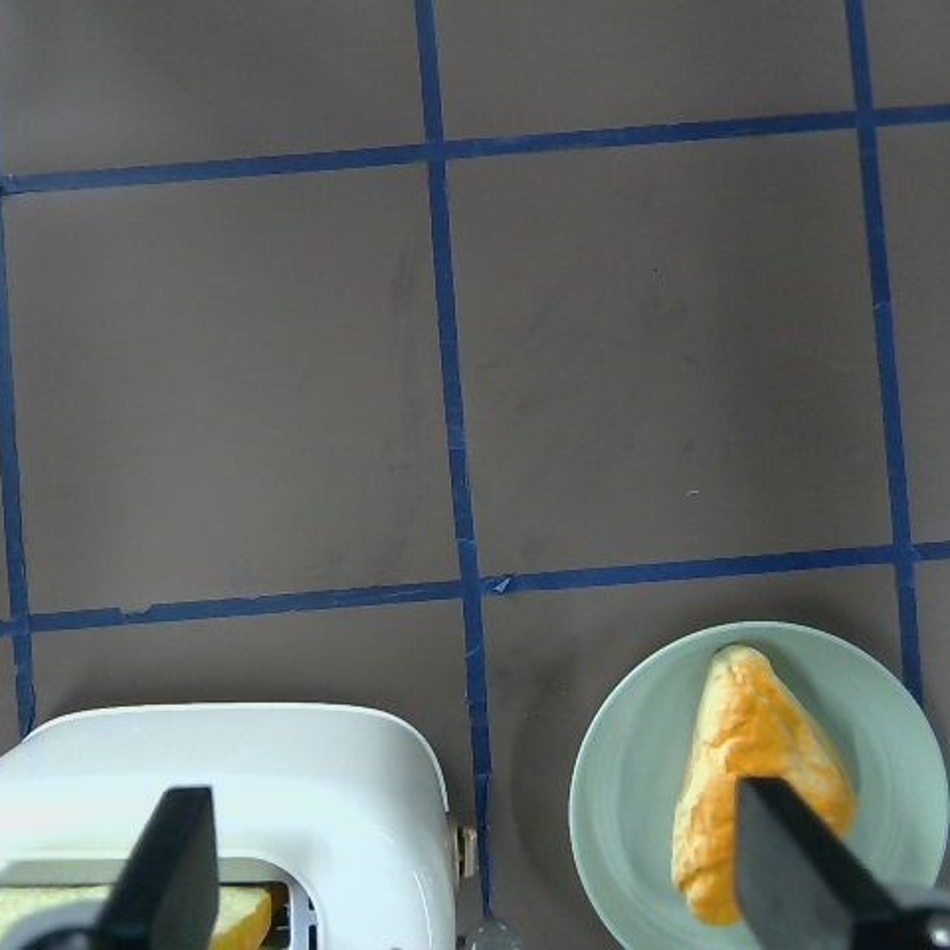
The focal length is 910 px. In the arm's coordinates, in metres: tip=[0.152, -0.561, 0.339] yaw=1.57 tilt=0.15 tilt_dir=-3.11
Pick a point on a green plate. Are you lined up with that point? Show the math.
Green plate: at (616, 832)
Spot straight below the gripper: (430, 619)
Offset right in the image ≈ 0.099 m
Offset up in the image ≈ -0.116 m
Image right, in the arm's axes = (cos(yaw), sin(yaw)) = (cos(1.57), sin(1.57)) = (0.001, 1.000)
Image up, in the arm's axes = (-sin(yaw), cos(yaw)) = (-1.000, 0.001)
Move = offset right * image right + offset up * image up = 0.099 * (0.001, 1.000) + (-0.116) * (-1.000, 0.001) = (0.116, 0.099) m
Target = tip + move = (0.152, -0.561) + (0.116, 0.099) = (0.268, -0.462) m
Length of the move = sqrt(0.116^2 + 0.099^2) = 0.153 m
Lined up (within 0.02 m)? 0.153 >= 0.02, so no
